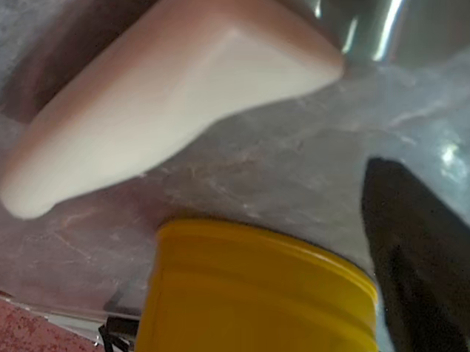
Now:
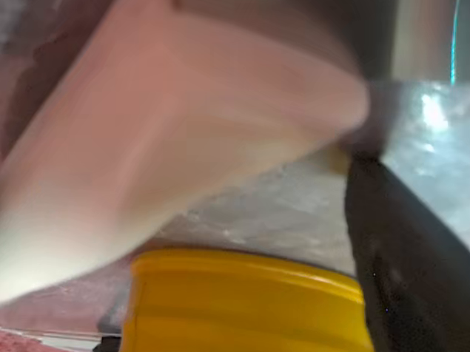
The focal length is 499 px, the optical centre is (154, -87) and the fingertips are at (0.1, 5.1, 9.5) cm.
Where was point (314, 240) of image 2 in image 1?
[316, 218]
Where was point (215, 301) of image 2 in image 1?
[229, 263]
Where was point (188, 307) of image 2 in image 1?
[206, 265]
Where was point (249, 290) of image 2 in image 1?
[259, 257]
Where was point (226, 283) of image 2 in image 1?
[240, 250]
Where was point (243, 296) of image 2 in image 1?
[254, 261]
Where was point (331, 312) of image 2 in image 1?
[327, 284]
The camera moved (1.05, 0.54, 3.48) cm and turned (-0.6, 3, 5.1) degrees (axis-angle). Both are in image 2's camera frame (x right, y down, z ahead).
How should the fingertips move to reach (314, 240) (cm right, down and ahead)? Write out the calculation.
Same point in image 1: (316, 218)
Lens distortion: small, but non-square pixels can throw off triangulation
Depth ≈ 13.8 cm
Right of the camera ≈ 4.4 cm
Down from the camera ≈ 8.5 cm
From the fingertips = (right, down, depth) − fingertips = (4.4, 8.5, 13.8) − (0.1, 5.1, 9.5) = (4.3, 3.4, 4.3) cm
Between the fingers? no
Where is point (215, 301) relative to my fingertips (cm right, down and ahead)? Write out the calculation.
Same point in image 1: (229, 263)
Lens distortion: small
Without the rotation = (229, 263) rotated by (0.6, -3, -5.1) degrees = (232, 246)
Shift in y = 246 − 301 = -55 px
Pixels from centre = 246 − (-87) = 333 px
Depth = (focal length × move down − pixels from centre × move ahead) ÷ shift = (499 × 0.54 − 333 × 3.48) ÷ (-55) = (269.46 − 1158.84) ÷ (-55) = -889.38 ÷ (-55) = 16.2 cm
Right of the camera ≈ 2.0 cm
Down from the camera ≈ 11.8 cm
From the fingertips = (right, down, depth) − fingertips = (2.0, 11.8, 16.2) − (0.1, 5.1, 9.5) = (1.9, 6.7, 6.7) cm
Between the fingers? no
